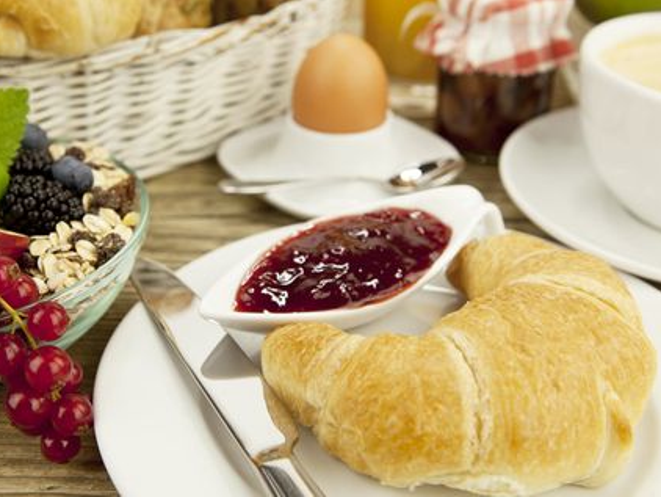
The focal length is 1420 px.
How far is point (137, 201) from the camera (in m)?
0.628
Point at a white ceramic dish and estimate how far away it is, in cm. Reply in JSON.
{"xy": [431, 201], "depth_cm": 63.8}
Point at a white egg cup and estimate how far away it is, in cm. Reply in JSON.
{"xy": [334, 151], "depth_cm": 72.8}
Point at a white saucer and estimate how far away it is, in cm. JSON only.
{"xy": [335, 195], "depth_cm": 71.5}
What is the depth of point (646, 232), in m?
0.680
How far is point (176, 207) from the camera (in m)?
0.726
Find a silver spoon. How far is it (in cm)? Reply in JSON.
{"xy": [395, 182], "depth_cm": 72.0}
